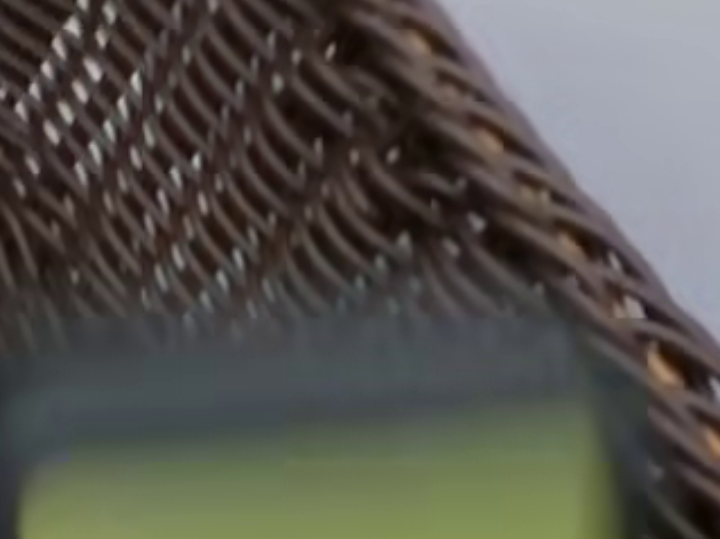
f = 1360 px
Estimate the distance from the camera to the surface at (606, 50). Report lengths in metres.
Answer: 0.317 metres
I need to know: is the surface at (624, 138) over 0.43 metres from the camera?
Answer: No
Estimate depth: the surface at (662, 177). Report lengths in metres.
Answer: 0.311 metres
i need the depth for the surface at (666, 140)
Report lengths in metres.
Answer: 0.312 metres
Between the surface at (662, 177) and the surface at (624, 138), what's the distance, in metres?
Answer: 0.012 metres
